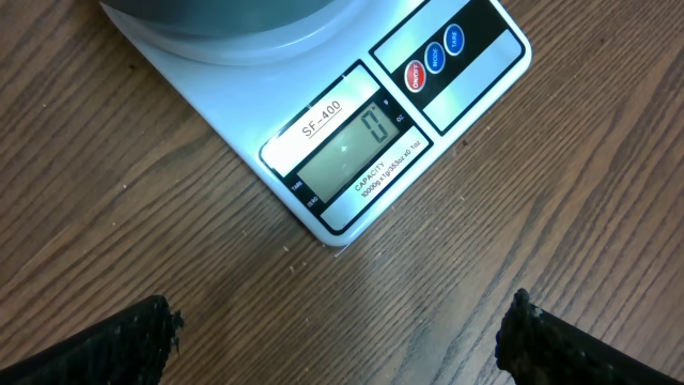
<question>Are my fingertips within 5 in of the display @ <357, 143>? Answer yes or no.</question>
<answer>Yes</answer>
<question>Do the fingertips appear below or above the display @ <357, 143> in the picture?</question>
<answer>Below</answer>
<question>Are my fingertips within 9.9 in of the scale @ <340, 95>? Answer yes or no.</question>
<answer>Yes</answer>
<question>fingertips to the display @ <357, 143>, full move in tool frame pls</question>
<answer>Right by 0.3 in, then up by 0.8 in, then forward by 3.5 in</answer>
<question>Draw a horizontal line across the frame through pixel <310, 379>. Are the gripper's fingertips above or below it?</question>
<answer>Above</answer>
